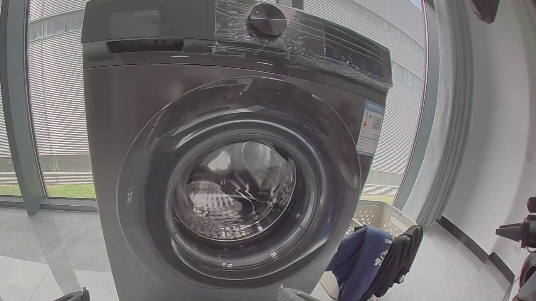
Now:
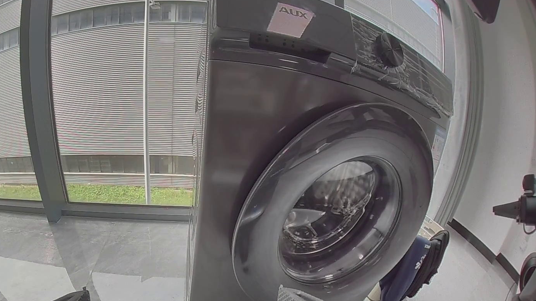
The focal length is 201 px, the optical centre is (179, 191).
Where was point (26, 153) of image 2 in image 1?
[9, 151]
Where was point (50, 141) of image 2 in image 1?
[28, 141]
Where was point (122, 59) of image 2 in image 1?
hidden
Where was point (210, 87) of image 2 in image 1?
[85, 90]
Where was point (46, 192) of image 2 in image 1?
[25, 188]
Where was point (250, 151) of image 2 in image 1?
[123, 138]
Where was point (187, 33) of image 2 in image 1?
hidden
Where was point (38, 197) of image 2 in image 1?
[19, 192]
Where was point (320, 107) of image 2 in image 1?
[184, 92]
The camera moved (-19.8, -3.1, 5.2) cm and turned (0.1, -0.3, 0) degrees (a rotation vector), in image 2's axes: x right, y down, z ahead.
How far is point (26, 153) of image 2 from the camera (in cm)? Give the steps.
Match in image 1: (9, 151)
Lens distortion: too large to triangulate
Depth ≈ 106.4 cm
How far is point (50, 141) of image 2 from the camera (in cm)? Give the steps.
Match in image 1: (28, 141)
Lens distortion: too large to triangulate
Depth ≈ 99.4 cm
